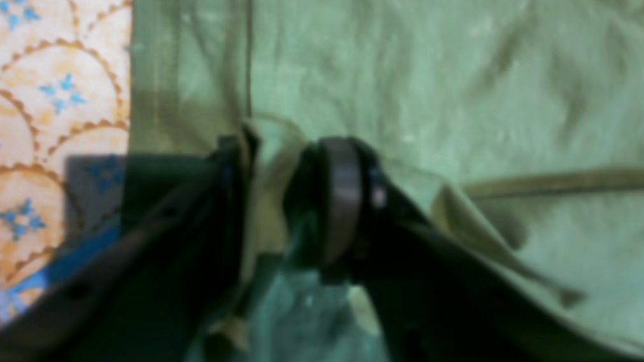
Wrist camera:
Of the point at (277, 170) and the point at (462, 236), which one is farther from the camera? Answer: The point at (462, 236).
Estimate how far the point at (499, 214) lies from the point at (277, 170) in the physical scene. I need it in m. Answer: 0.085 m.
Need to know if the point at (336, 357) is further from the camera than the point at (581, 86). (yes/no) Answer: No.
